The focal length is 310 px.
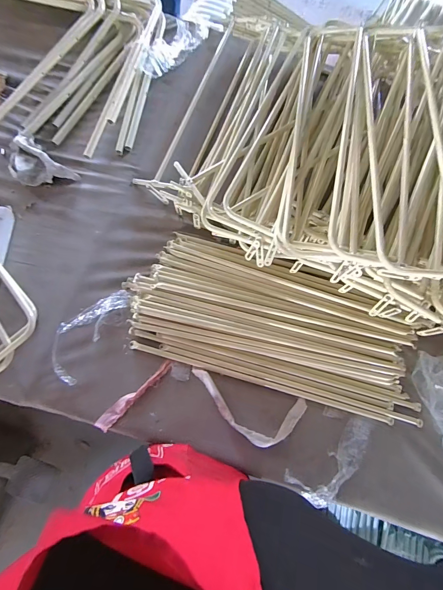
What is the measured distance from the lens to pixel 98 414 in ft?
2.213

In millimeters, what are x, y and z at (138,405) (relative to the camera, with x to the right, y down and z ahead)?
(-187, 248, 691)

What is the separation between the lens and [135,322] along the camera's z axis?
2.362 ft

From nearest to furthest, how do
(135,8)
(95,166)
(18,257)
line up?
(18,257), (95,166), (135,8)

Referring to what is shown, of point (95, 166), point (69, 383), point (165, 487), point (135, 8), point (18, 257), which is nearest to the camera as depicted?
point (165, 487)

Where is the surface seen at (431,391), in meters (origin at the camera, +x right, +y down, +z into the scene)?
(0.456, 0.209, 0.667)

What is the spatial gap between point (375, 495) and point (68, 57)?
4.489 feet

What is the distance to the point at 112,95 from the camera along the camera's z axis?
861 mm

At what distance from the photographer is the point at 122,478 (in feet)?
1.524

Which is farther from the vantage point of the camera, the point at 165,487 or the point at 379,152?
the point at 379,152

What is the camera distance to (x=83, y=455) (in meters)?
1.258

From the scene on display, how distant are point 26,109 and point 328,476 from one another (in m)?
1.208

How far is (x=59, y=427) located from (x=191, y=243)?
3.469 ft

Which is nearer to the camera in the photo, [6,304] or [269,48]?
[6,304]

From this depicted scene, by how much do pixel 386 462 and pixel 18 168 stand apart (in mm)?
1101

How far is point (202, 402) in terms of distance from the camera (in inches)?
27.46

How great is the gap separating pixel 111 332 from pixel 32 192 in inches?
16.78

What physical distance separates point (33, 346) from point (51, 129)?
60.1 centimetres

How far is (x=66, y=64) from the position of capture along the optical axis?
0.892 metres

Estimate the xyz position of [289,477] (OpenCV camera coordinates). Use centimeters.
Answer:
(14.5, 39.0, 65.5)

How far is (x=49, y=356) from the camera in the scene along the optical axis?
69.3 cm

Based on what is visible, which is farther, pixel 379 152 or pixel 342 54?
pixel 342 54

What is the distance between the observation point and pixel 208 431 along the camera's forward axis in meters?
0.679
